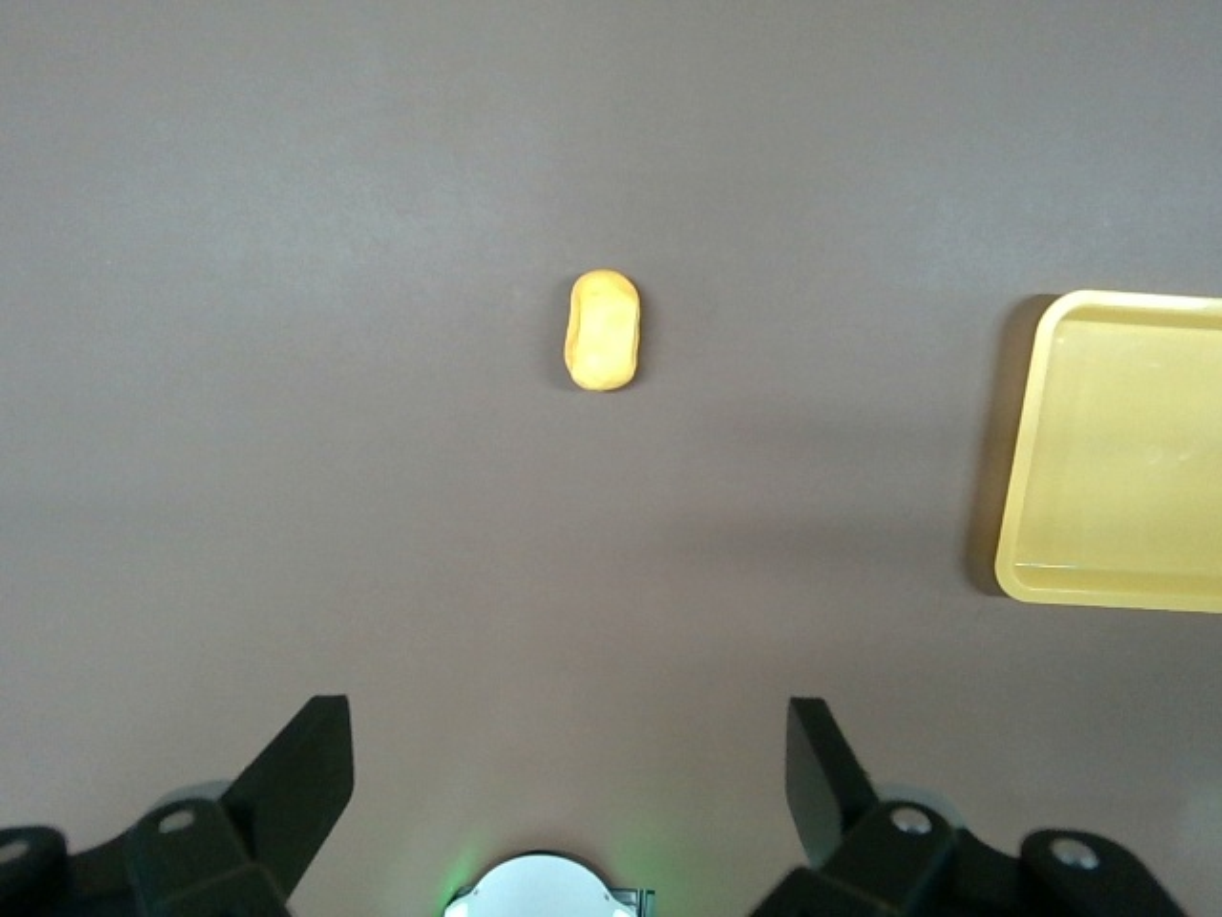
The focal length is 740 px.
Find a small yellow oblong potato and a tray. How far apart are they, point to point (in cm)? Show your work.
Small yellow oblong potato: at (604, 306), depth ~ 56.1 cm
Tray: at (1114, 501), depth ~ 63.1 cm
Offset in the image plane ~ 46.3 cm
Depth offset = 63.1 - 56.1 = 7.0 cm
Straight-line distance = sqrt(offset in the image plane**2 + depth offset**2) = sqrt(46.3**2 + 7.0**2) = 46.8 cm
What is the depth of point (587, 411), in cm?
62.0
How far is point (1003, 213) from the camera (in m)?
0.585
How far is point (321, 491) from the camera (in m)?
0.633
